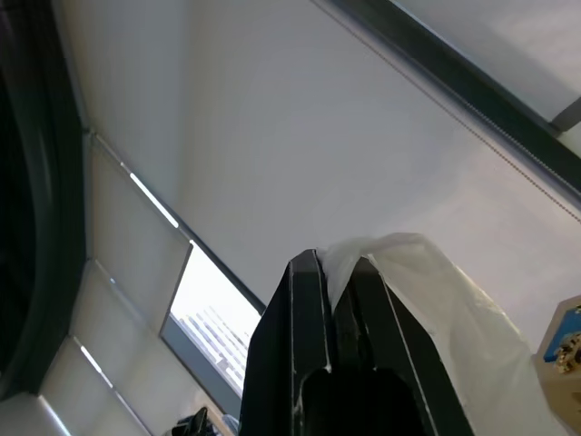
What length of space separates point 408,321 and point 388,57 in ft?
2.343

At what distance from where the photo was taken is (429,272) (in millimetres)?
107

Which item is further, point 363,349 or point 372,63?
point 372,63

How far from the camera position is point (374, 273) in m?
0.080

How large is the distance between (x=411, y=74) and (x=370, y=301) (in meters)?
0.700

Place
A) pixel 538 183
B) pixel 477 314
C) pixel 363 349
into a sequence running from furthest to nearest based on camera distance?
pixel 538 183
pixel 477 314
pixel 363 349

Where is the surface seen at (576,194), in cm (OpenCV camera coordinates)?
(46.9, -3.6, 56.7)

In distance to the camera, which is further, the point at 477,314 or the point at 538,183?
the point at 538,183

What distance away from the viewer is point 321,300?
0.236 feet

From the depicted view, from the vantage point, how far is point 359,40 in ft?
2.289

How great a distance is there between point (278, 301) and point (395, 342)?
0.025 meters

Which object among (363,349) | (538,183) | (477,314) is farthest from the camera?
(538,183)

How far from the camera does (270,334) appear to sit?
2.67 inches

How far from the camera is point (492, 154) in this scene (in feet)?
2.086

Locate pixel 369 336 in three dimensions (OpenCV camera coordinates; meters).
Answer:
(0.015, 0.022, 0.065)

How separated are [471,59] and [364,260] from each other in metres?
0.692

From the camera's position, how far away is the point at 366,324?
67 mm

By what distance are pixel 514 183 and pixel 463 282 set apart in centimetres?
63.5

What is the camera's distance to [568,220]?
1.938ft

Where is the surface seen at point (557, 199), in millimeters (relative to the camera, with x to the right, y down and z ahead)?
(456, -30, 590)

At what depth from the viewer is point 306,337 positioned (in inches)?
2.53
